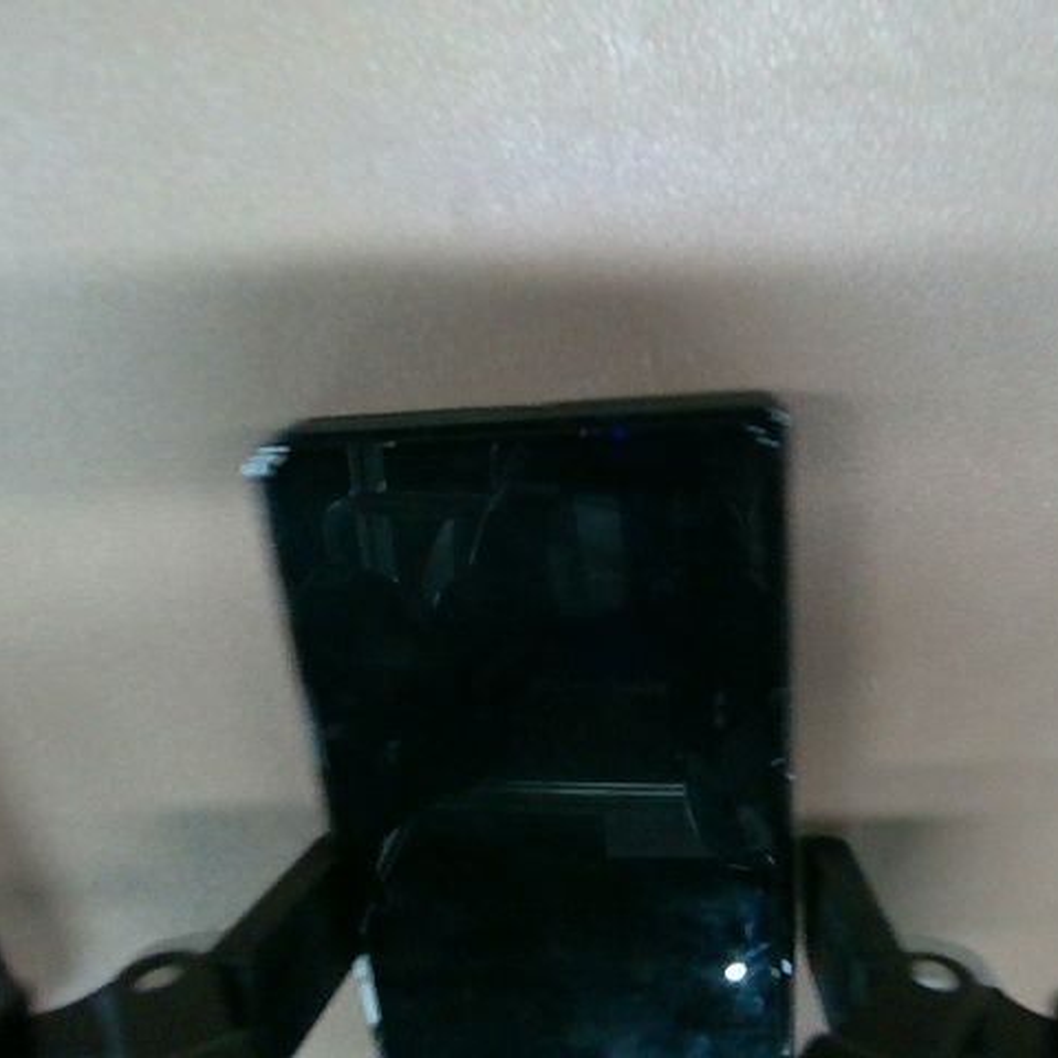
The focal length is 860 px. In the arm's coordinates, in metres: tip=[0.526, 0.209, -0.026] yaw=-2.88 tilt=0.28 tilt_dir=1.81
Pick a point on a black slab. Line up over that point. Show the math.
Black slab: at (543, 662)
Going straight down, the gripper lands at: (583, 861)
Gap right in the picture ≈ -0.002 m
Gap up in the picture ≈ 0.059 m
Picture right, in the arm's axes = (cos(yaw), sin(yaw)) = (cos(-2.88), sin(-2.88)) = (-0.966, -0.259)
Picture up, in the arm's axes = (-sin(yaw), cos(yaw)) = (0.259, -0.966)
Move = gap right × picture right + gap up × picture up = -0.002 × (-0.966, -0.259) + 0.059 × (0.259, -0.966) = (0.017, -0.056) m
Target = tip + move = (0.526, 0.209) + (0.017, -0.056) = (0.543, 0.153) m
Distance to move = √(0.017² + (-0.056)²) = 0.059 m
Lined up already (within 0.02 m)? 0.059 ≥ 0.02, so no
